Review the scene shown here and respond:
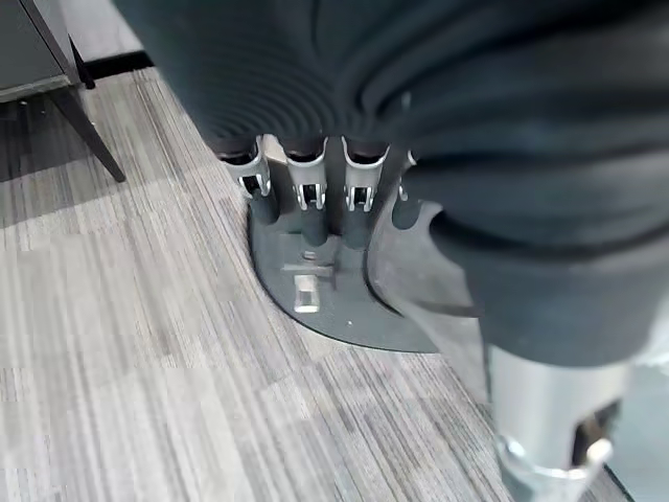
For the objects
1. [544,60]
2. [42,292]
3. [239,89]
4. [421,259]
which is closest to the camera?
[544,60]

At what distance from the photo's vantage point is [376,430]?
502mm

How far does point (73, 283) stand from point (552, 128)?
2.307 ft

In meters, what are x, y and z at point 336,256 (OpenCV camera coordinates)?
(-0.004, -0.009, 0.215)

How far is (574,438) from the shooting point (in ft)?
0.215

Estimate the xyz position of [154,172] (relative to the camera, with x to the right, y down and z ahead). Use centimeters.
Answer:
(-38.7, -20.2, 67.4)

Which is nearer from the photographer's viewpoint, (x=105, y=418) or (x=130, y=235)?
(x=105, y=418)

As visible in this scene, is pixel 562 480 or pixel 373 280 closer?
pixel 562 480

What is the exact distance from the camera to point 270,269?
0.725 ft

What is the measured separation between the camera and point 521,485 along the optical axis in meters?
0.098

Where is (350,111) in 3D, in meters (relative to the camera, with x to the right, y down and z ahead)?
(0.001, -0.029, 0.061)

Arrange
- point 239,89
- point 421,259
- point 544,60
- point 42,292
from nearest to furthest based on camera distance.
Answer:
1. point 544,60
2. point 239,89
3. point 421,259
4. point 42,292

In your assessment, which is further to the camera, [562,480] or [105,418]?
[105,418]

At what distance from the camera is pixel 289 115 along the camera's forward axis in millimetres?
67

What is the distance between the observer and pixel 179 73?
2.39 inches

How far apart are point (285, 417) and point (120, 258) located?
0.403 meters

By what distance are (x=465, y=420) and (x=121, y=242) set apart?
670 millimetres

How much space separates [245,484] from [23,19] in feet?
2.205

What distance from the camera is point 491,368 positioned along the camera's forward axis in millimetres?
72

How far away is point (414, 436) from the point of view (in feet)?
1.653

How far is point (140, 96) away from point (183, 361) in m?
0.635

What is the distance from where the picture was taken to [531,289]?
5.5 centimetres

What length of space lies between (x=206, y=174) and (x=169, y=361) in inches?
15.15
